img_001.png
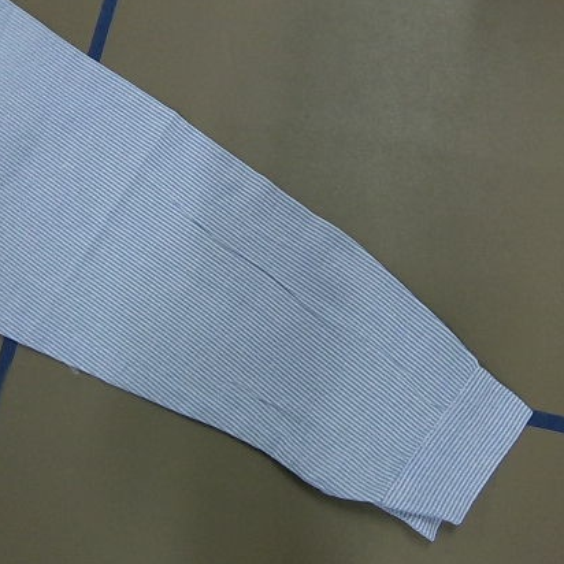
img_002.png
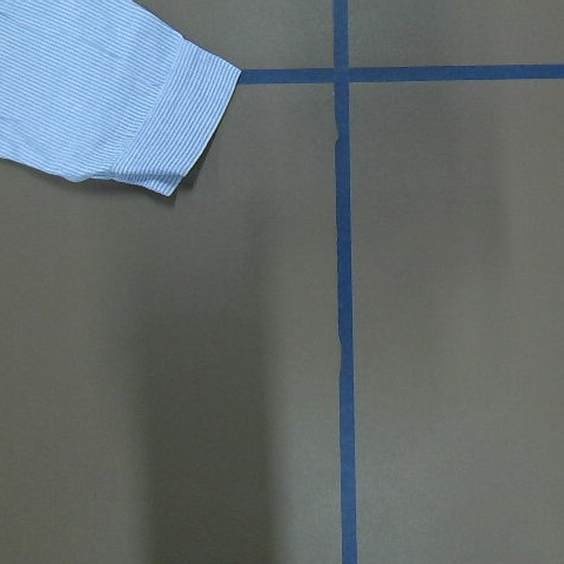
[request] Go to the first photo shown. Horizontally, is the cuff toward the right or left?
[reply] right
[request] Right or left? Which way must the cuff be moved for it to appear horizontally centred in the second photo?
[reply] right
